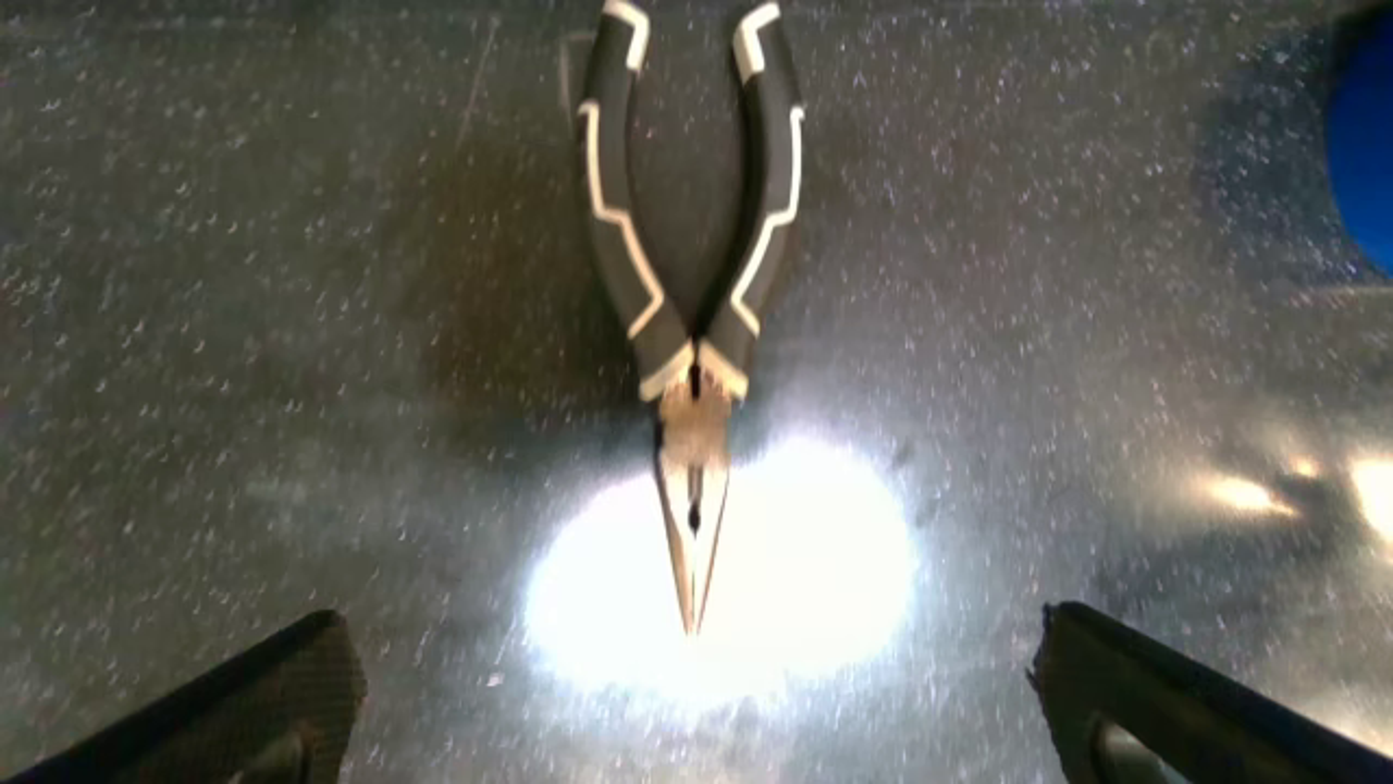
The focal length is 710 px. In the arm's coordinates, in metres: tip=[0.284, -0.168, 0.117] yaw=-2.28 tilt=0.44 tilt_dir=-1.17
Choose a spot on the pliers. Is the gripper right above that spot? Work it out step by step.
Pliers: at (693, 377)
Where the gripper would land: (632, 493)
Gap right in the image ≈ 0.015 m
Gap up in the image ≈ 0.034 m
Image right, in the arm's axes = (cos(yaw), sin(yaw)) = (cos(-2.28), sin(-2.28)) = (-0.651, -0.759)
Image up, in the arm's axes = (-sin(yaw), cos(yaw)) = (0.759, -0.651)
Move = gap right × image right + gap up × image up = 0.015 × (-0.651, -0.759) + 0.034 × (0.759, -0.651) = (0.016, -0.034) m
Target = tip + move = (0.284, -0.168) + (0.016, -0.034) = (0.300, -0.202) m
Distance to move = √(0.016² + (-0.034)²) = 0.038 m
Lined up (within 0.02 m)? 0.038 ≥ 0.02, so no
